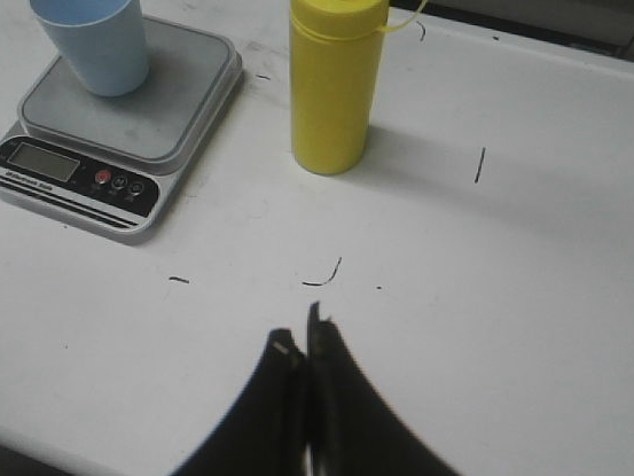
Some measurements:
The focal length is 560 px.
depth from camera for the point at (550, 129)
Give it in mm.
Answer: 498 mm
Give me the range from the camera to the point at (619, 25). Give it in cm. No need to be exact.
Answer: 52 cm
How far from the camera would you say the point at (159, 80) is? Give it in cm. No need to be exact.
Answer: 46 cm
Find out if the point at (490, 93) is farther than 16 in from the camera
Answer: yes
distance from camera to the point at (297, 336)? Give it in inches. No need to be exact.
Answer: 4 in
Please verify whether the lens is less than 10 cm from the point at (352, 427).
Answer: yes
